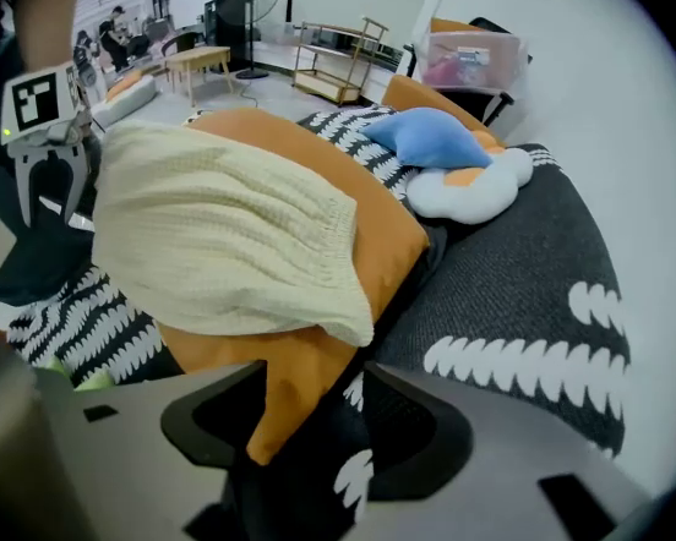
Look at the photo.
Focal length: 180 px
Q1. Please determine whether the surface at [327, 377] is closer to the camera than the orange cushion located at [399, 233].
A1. yes

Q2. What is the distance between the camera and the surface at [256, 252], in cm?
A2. 12.5 centimeters

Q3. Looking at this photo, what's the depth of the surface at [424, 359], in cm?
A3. 17.2 centimeters

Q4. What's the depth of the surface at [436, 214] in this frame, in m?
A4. 0.369 meters

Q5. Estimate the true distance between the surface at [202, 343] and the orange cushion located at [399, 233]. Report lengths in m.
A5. 0.267 meters

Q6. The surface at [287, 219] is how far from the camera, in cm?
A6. 13.8 centimeters

